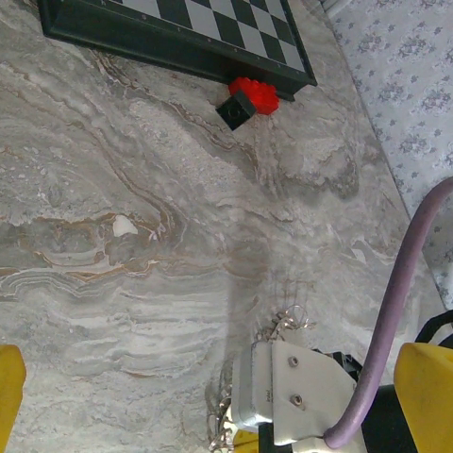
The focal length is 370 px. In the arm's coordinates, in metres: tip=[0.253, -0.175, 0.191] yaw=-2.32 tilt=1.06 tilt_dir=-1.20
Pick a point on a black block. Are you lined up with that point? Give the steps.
Black block: at (237, 109)
Spot straight below the gripper: (25, 388)
Error right in the picture ≈ 0.154 m
Error up in the picture ≈ 0.285 m
Picture right, in the arm's axes = (cos(yaw), sin(yaw)) = (cos(-2.32), sin(-2.32)) = (-0.681, -0.732)
Picture up, in the arm's axes = (-sin(yaw), cos(yaw)) = (0.732, -0.681)
Move = error right * picture right + error up * picture up = 0.154 * (-0.681, -0.732) + 0.285 * (0.732, -0.681) = (0.104, -0.307) m
New position = tip + move = (0.253, -0.175) + (0.104, -0.307) = (0.357, -0.482) m
Distance to move = sqrt(0.104^2 + (-0.307)^2) = 0.324 m
Lined up (within 0.02 m)? 0.324 >= 0.02, so no
